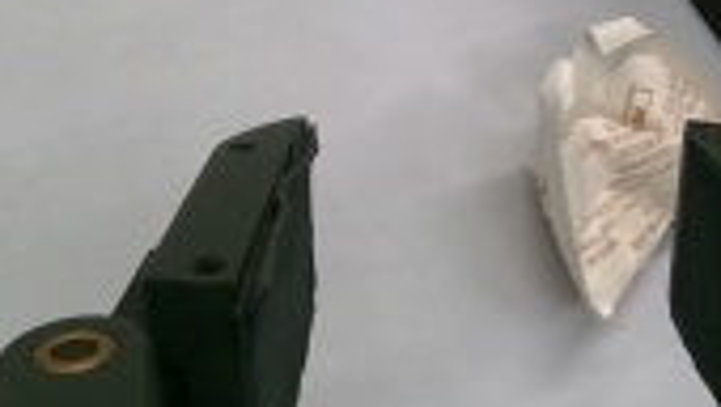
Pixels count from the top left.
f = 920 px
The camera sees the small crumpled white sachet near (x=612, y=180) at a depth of 158 millimeters.
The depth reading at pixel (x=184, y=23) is 179 millimeters.
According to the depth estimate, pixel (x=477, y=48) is 184 millimeters from the camera.
